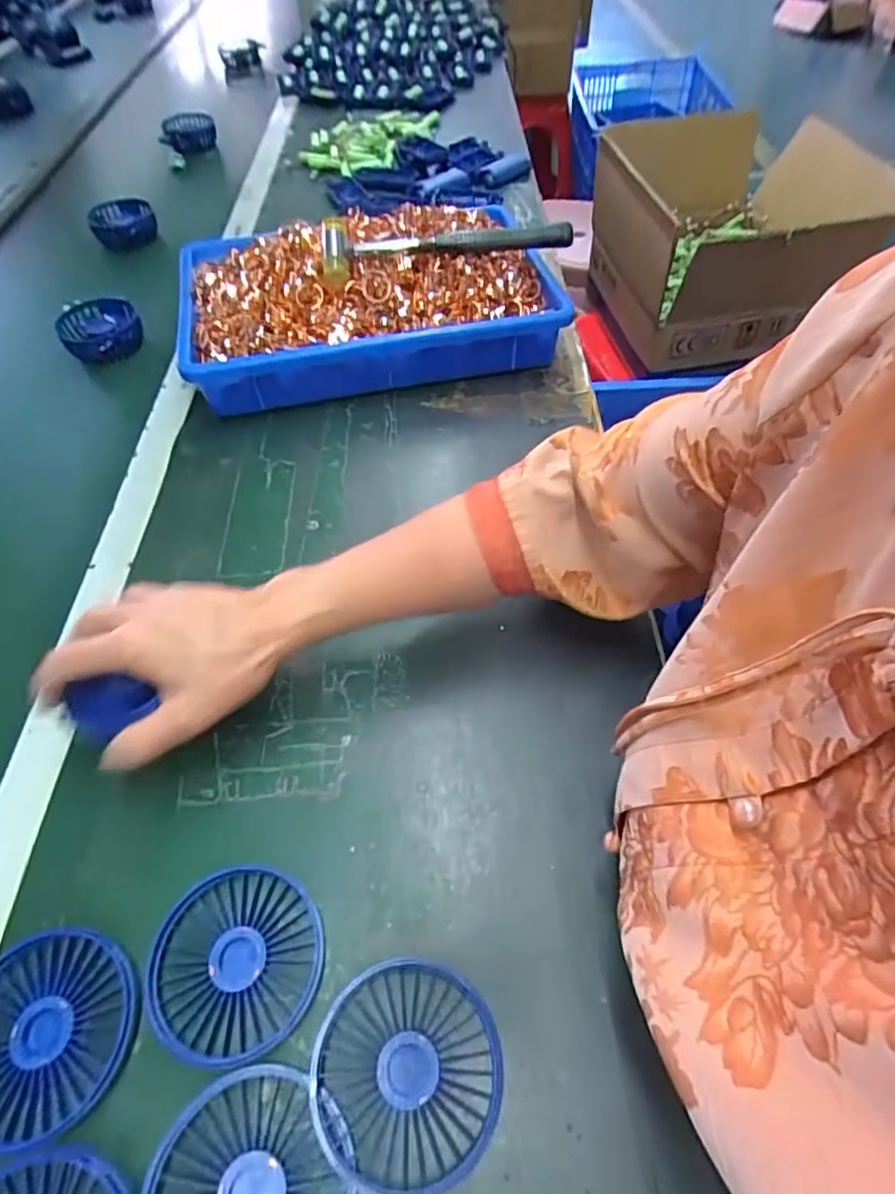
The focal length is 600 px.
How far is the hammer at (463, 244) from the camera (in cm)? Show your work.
Opposite edges: (321, 246), (570, 246)
Actual size parallel to the image plane ≈ 24.3 cm
Apparent size = 570 − 321 = 249 px
Depth = focal length × actual size ÷ apparent size = 600 × 24.3 ÷ 249 = 58.6 cm
